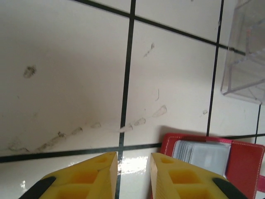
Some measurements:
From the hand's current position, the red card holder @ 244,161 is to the right.
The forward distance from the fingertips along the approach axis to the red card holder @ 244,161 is 0.074 meters.
